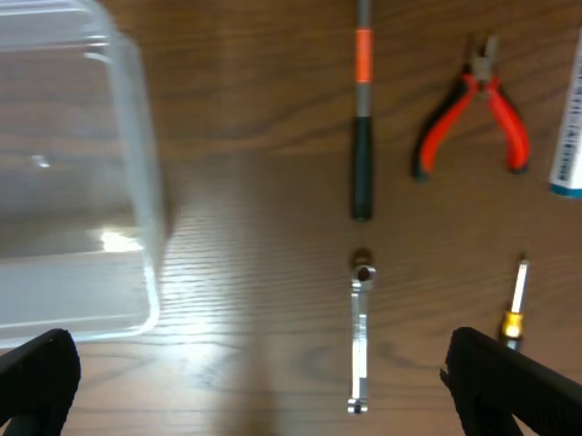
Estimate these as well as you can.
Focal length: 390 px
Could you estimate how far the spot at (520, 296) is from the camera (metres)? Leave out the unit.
0.366
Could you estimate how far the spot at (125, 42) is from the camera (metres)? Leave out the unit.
0.262
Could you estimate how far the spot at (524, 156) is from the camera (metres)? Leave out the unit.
0.314
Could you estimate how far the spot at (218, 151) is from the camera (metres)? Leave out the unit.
0.295
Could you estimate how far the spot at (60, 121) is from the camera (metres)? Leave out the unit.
0.273
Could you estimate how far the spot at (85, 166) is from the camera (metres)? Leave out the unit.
0.285
